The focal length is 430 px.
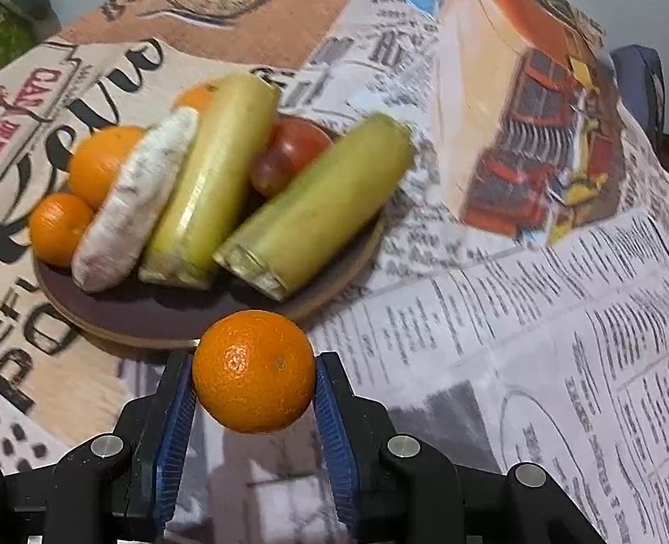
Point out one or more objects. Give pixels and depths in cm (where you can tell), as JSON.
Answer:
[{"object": "printed newspaper-style cloth", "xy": [575, 301], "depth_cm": 19.1}, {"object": "dark round plate", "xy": [151, 319], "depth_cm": 17.5}, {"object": "red fruit", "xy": [287, 152]}]

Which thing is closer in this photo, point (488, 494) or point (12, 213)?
point (488, 494)

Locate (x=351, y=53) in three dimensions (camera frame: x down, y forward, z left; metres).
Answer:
(-0.193, 0.350, -0.022)

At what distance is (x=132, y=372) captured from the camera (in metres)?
0.17

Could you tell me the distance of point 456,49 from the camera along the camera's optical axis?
0.34m

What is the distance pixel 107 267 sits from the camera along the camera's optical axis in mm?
165

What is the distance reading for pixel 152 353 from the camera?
6.84 inches

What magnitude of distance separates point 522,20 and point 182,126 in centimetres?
38.1

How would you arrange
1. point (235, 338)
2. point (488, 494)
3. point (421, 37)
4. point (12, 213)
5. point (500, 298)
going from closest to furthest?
1. point (488, 494)
2. point (235, 338)
3. point (500, 298)
4. point (12, 213)
5. point (421, 37)

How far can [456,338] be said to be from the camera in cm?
18.6

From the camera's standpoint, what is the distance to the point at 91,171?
196 mm

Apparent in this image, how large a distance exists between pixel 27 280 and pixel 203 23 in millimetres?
336

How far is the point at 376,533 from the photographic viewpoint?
68 mm

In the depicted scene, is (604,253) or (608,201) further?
(608,201)

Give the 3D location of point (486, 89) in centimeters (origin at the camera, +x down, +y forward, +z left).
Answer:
(-14.2, 31.1, -12.8)

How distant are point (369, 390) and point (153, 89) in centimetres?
31.0

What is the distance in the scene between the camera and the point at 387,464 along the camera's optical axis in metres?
0.08

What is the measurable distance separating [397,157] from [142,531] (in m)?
0.18
